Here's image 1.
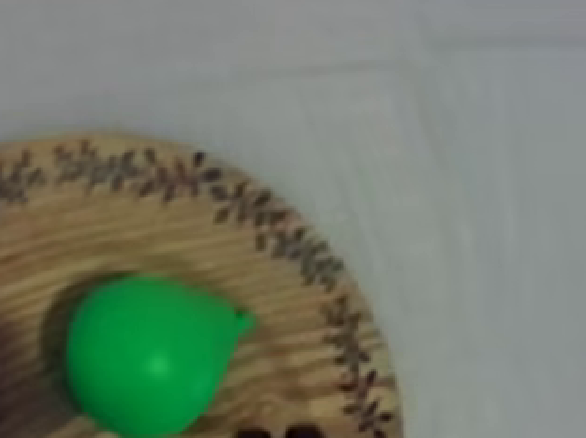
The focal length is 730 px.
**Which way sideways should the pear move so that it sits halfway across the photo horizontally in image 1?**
right

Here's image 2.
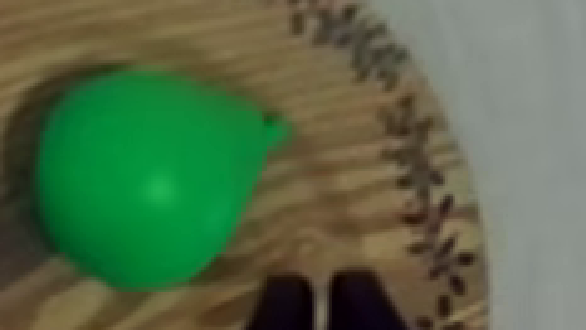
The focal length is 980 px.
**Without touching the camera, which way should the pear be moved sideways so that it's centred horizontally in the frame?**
right

